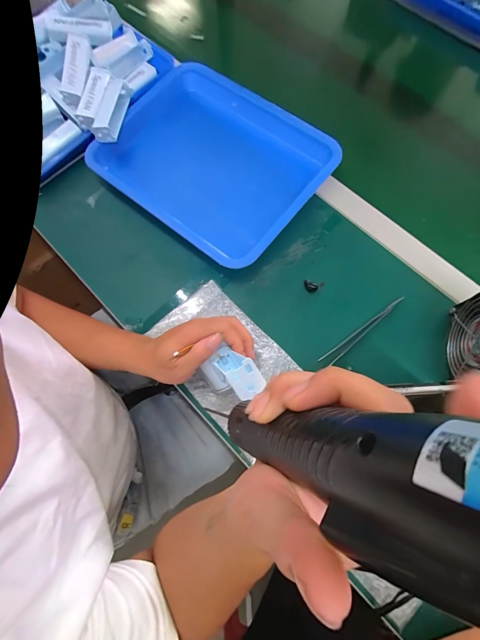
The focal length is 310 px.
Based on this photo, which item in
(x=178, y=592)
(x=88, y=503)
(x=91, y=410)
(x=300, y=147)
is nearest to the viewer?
(x=178, y=592)

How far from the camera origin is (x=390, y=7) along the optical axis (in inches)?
25.66

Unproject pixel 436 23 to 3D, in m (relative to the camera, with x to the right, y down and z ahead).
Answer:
(0.389, -0.586, 0.610)

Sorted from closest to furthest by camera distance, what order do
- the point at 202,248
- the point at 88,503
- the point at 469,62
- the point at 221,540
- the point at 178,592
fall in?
the point at 221,540 → the point at 178,592 → the point at 88,503 → the point at 202,248 → the point at 469,62

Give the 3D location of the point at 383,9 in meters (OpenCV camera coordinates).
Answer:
(0.312, -0.674, 0.671)

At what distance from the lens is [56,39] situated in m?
0.521

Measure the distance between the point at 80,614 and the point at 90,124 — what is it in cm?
58.8

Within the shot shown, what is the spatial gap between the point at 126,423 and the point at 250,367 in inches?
10.13

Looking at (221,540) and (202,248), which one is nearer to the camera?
(221,540)

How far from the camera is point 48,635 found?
0.178m

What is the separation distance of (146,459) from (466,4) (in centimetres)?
98.3

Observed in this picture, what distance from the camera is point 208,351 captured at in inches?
13.25

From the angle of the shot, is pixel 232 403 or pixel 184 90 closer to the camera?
pixel 232 403

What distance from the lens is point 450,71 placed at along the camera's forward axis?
2.224 ft

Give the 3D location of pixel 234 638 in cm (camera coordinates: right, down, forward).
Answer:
(-1.0, 59.9, 58.2)

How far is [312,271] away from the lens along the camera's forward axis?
0.451 metres

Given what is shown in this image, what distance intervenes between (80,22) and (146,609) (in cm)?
82.3

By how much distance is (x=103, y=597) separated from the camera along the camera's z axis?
0.751 feet

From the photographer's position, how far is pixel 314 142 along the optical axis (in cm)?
48.0

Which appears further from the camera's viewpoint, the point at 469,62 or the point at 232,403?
the point at 469,62

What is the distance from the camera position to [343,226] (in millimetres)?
466

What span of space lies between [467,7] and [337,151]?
1.398ft

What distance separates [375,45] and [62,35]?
74.7 centimetres
